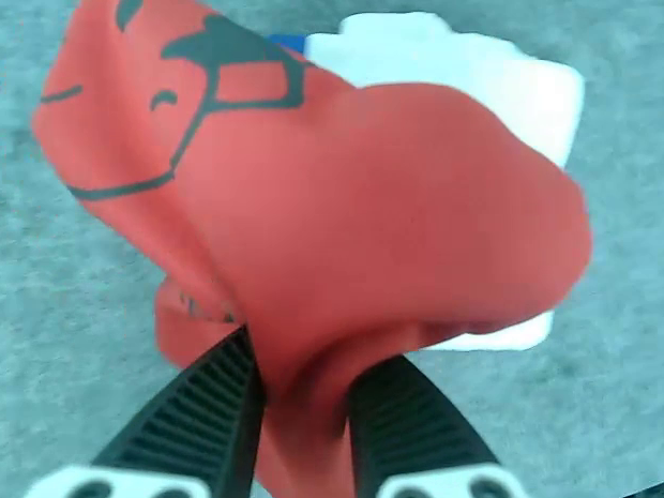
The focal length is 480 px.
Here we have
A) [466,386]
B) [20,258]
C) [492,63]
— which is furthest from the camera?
[466,386]

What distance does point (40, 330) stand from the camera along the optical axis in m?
0.267

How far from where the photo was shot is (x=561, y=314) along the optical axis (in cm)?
31.6

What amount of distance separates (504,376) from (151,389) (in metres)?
0.217

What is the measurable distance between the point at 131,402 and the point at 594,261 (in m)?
0.301

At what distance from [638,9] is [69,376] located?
418 millimetres

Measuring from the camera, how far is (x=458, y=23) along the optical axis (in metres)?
0.296

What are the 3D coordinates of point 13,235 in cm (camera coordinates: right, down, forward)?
(-17.1, -0.7, 26.3)

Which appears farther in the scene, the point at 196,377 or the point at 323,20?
the point at 323,20

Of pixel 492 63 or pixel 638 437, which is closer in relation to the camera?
pixel 492 63

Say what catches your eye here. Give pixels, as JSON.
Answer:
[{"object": "crumpled red fabric shirt", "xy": [343, 206]}]

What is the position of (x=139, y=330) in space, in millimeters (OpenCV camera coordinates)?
(-108, 46, 275)

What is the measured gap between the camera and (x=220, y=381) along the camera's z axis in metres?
0.102

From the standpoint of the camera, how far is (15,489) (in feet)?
0.877

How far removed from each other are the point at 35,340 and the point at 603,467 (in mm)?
365

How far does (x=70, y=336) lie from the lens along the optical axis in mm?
269

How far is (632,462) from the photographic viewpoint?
12.97 inches

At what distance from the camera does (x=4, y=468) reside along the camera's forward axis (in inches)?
10.48
